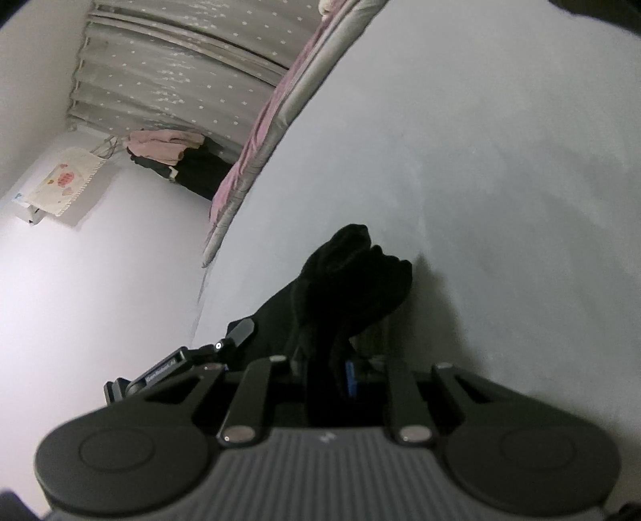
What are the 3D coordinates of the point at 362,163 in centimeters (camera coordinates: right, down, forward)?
(4.5, -13.6, 35.0)

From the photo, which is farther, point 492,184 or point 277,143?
point 277,143

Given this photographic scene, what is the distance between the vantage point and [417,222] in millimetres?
226

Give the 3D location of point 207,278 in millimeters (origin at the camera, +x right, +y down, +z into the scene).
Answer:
(-601, 27, 1426)

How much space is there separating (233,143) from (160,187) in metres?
0.835

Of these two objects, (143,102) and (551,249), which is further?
(143,102)

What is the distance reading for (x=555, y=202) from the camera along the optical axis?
0.396ft

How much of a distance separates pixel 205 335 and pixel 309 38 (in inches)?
87.88

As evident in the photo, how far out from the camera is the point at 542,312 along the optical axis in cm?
11.5

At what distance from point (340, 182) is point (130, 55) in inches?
112.18

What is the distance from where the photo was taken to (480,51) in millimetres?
205

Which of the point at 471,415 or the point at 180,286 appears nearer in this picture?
the point at 471,415

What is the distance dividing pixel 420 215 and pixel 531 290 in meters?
0.118

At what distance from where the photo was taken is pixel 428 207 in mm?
218

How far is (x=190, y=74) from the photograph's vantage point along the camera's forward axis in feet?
6.320

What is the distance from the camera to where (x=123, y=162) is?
2.358 metres

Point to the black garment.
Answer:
(353, 289)

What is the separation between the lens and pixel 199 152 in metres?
2.447
